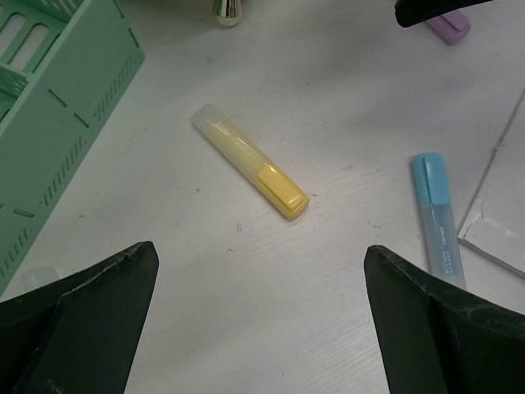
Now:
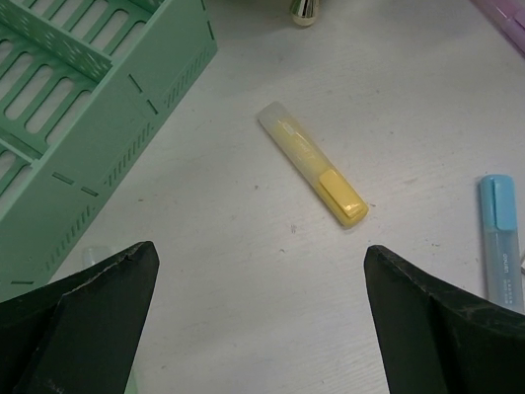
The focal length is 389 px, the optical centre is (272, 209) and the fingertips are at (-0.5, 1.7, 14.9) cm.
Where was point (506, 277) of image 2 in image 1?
[445, 249]
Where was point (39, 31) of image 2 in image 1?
out of view
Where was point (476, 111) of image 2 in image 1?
[402, 94]
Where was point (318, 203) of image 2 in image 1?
[260, 199]
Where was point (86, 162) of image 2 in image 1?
[14, 183]
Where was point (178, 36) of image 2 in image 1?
[97, 46]
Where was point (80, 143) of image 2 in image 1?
[4, 165]
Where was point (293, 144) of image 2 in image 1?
[229, 144]
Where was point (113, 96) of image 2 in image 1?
[35, 112]
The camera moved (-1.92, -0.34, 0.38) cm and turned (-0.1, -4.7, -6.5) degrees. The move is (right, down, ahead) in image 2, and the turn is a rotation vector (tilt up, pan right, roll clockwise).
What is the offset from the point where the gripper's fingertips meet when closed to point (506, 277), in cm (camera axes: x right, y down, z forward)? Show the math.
Match in image 1: (445, 249)
Lens distortion: small, but the shift is too small to rely on once the turn is undone
Depth by eye ≈ 28.3 cm
Right of the camera ≈ 17.2 cm
Down from the camera ≈ 5.1 cm
From the fingertips = (right, down, depth) - fingertips = (17.2, 5.1, 28.3) - (-0.5, 1.7, 14.9) = (17.7, 3.4, 13.4) cm
Would the fingertips close on that exact spot? no
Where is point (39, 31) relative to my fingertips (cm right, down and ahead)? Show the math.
Match in image 1: out of view, so can't triangulate
Depth by eye ≈ 28.6 cm
Right of the camera ≈ -17.4 cm
Down from the camera ≈ -13.3 cm
From the fingertips = (right, down, depth) - fingertips = (-17.4, -13.3, 28.6) - (-0.5, 1.7, 14.9) = (-16.9, -15.0, 13.7) cm
Would the fingertips close on that exact spot? no
